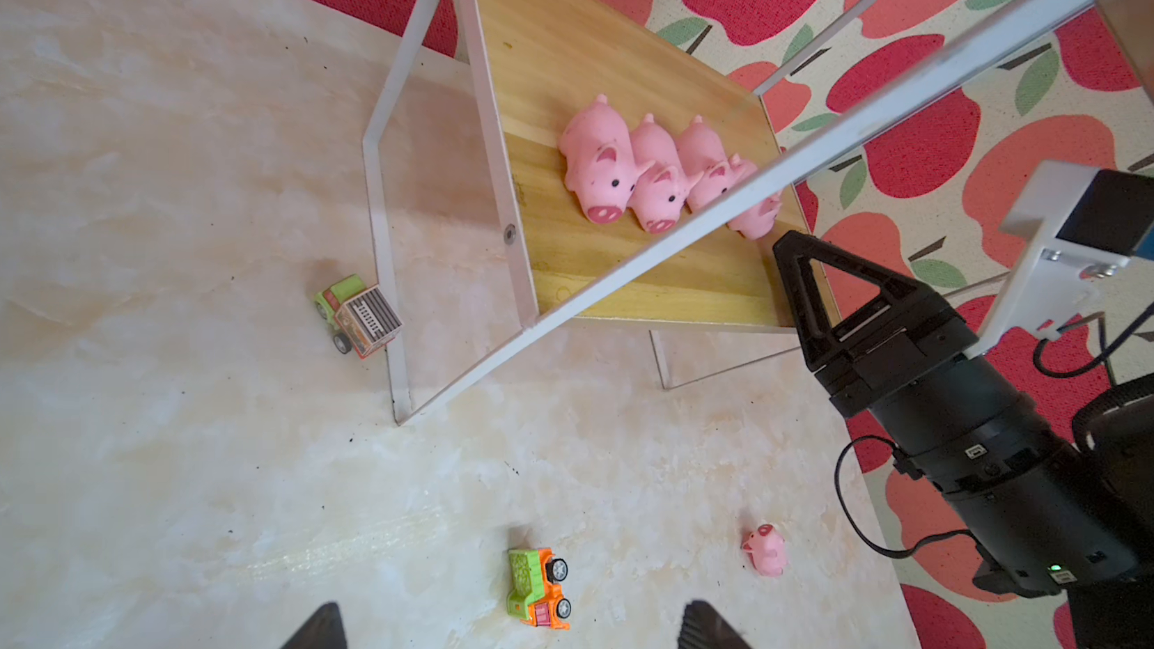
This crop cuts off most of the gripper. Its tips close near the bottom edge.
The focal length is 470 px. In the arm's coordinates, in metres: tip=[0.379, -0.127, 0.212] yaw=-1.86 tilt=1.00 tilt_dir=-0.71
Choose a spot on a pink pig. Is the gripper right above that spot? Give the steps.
Pink pig: at (593, 143)
Going straight down, the gripper lands at: (310, 594)
Error right in the image ≈ 0.051 m
Error up in the image ≈ 0.164 m
Image right, in the arm's axes = (cos(yaw), sin(yaw)) = (cos(-1.86), sin(-1.86)) = (-0.285, -0.958)
Image up, in the arm's axes = (-sin(yaw), cos(yaw)) = (0.958, -0.285)
Move = error right * image right + error up * image up = 0.051 * (-0.285, -0.958) + 0.164 * (0.958, -0.285) = (0.143, -0.096) m
Goal = tip + move = (0.379, -0.127) + (0.143, -0.096) = (0.522, -0.223) m
Length of the move = sqrt(0.143^2 + (-0.096)^2) = 0.172 m
Lined up (within 0.02 m)? 0.172 >= 0.02, so no
